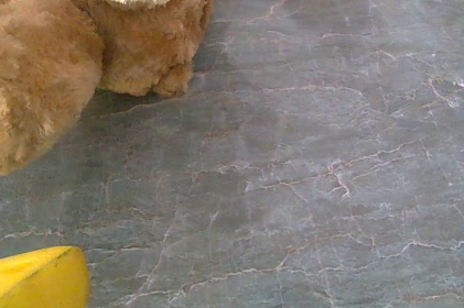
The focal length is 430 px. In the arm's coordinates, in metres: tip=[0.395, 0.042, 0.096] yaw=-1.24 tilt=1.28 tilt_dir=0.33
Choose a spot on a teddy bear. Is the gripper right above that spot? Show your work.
Teddy bear: pixel (15, 51)
Going straight down, the gripper lands: below the picture
Gap right in the picture ~ -0.106 m
Gap up in the picture ~ 0.092 m
Picture right, in the arm's axes = (cos(yaw), sin(yaw)) = (cos(-1.24), sin(-1.24)) = (0.325, -0.946)
Picture up, in the arm's axes = (-sin(yaw), cos(yaw)) = (0.946, 0.325)
Move = gap right * picture right + gap up * picture up = -0.106 * (0.325, -0.946) + 0.092 * (0.946, 0.325) = (0.053, 0.130) m
New position = tip + move = (0.395, 0.042) + (0.053, 0.130) = (0.448, 0.172) m
Length of the move = sqrt(0.053**2 + 0.130**2) = 0.140 m
Lined up (within 0.02 m)? 0.140 >= 0.02, so no
